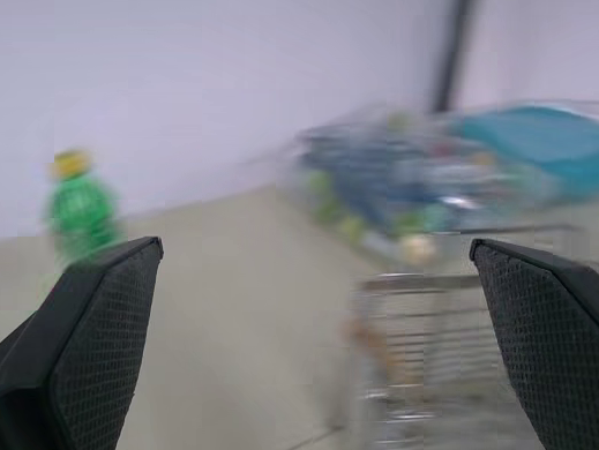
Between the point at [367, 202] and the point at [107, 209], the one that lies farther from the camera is the point at [367, 202].
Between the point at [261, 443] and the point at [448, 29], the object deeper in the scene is the point at [448, 29].
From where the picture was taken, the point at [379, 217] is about 22 inches away.
